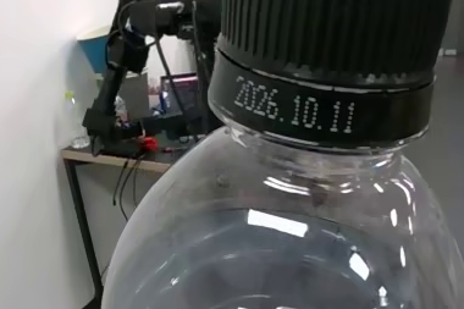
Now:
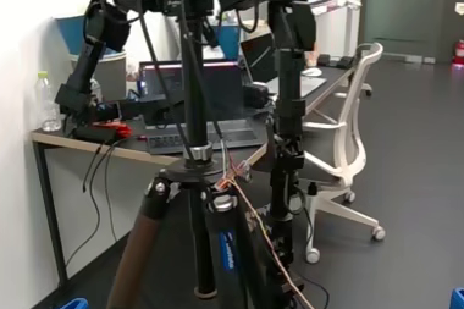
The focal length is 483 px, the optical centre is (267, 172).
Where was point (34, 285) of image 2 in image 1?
[72, 296]
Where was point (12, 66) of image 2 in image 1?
[41, 89]
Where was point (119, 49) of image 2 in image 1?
[139, 71]
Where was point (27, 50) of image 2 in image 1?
[54, 72]
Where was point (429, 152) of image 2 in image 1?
[454, 146]
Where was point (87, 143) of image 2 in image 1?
[115, 158]
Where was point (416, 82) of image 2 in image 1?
[439, 75]
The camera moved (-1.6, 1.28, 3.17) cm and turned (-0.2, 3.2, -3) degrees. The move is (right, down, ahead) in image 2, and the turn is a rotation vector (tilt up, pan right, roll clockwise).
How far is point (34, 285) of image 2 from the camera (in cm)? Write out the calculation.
Same point in image 1: (72, 296)
Lens distortion: small
Without the rotation = (72, 296) rotated by (0.2, -3.2, 3) degrees = (34, 286)
Shift in y = 286 − 285 = 1 px, too small to triangulate
Estimated depth ≈ 182.8 cm
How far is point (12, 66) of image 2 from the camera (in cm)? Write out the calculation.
Same point in image 1: (41, 89)
Lens distortion: small
Without the rotation = (41, 89) rotated by (0.2, -3.2, 3) degrees = (12, 72)
Shift in y = 72 − 66 = 6 px, too small to triangulate
Estimated depth ≈ 155.7 cm
